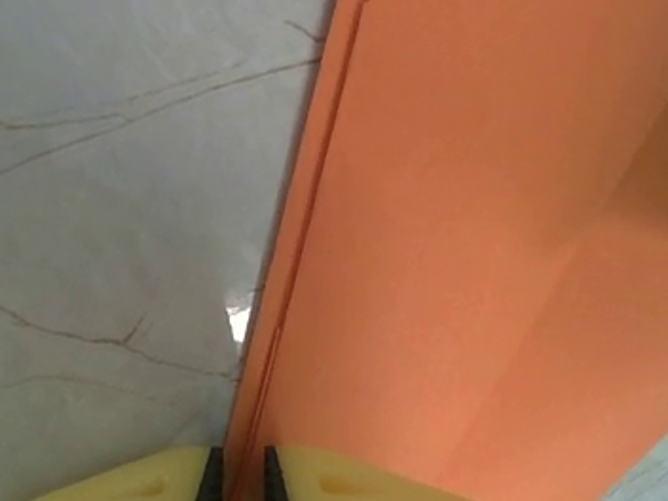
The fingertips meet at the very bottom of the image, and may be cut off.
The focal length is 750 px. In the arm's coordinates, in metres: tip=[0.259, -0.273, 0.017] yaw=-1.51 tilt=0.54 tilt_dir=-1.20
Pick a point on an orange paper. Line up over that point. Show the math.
Orange paper: pixel (594, 2)
Going straight down, the gripper lands at: (242, 481)
Error right in the picture: about 0.052 m
Error up in the picture: about 0.057 m
Picture right, in the arm's axes = (cos(yaw), sin(yaw)) = (cos(-1.51), sin(-1.51)) = (0.061, -0.998)
Picture up, in the arm's axes = (-sin(yaw), cos(yaw)) = (0.998, 0.061)
Move = error right * picture right + error up * picture up = 0.052 * (0.061, -0.998) + 0.057 * (0.998, 0.061) = (0.060, -0.048) m
Target = tip + move = (0.259, -0.273) + (0.060, -0.048) = (0.319, -0.321) m
Distance to move = sqrt(0.060^2 + (-0.048)^2) = 0.077 m
Already lined up (within 0.02 m)? 0.077 >= 0.02, so no
